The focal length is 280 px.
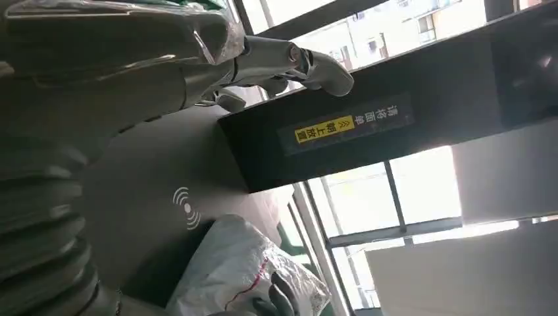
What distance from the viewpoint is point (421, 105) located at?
17.57 inches

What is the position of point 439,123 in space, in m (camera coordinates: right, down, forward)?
(0.244, -0.063, 0.447)

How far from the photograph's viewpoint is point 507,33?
391 mm

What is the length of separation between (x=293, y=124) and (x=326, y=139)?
6.5cm

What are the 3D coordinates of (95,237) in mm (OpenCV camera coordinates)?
(-180, 70, 264)

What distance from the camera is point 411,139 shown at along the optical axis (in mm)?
465

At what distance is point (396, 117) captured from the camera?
0.462m

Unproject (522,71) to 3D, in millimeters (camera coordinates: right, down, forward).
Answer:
(338, -131, 400)

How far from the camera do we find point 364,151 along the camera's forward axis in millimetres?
493

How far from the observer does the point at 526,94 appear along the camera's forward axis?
40.7 centimetres

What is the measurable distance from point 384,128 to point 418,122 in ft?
0.170

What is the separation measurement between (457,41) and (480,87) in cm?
7.6

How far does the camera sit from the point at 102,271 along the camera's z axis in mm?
262

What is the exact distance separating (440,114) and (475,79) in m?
0.067

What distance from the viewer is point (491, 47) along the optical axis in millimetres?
400

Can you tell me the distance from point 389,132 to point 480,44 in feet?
0.572

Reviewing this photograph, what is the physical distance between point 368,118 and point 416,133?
0.263 feet

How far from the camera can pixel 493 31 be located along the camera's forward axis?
0.394m
